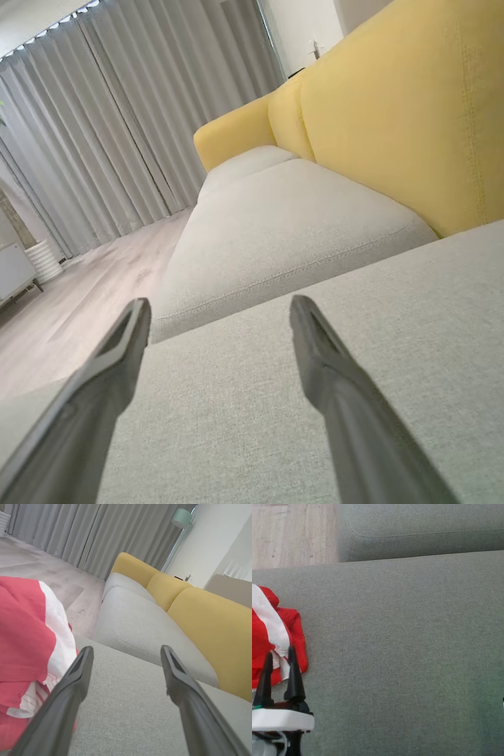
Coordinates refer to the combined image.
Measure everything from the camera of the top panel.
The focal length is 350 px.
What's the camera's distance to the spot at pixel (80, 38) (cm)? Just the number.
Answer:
317.8
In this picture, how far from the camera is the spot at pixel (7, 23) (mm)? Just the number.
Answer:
3064
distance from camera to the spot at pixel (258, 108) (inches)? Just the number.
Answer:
104.0
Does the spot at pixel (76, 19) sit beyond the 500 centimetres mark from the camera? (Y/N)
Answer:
N
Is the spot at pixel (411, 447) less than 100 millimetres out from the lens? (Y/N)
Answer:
Y
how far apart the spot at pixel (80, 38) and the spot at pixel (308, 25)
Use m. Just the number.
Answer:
2.326
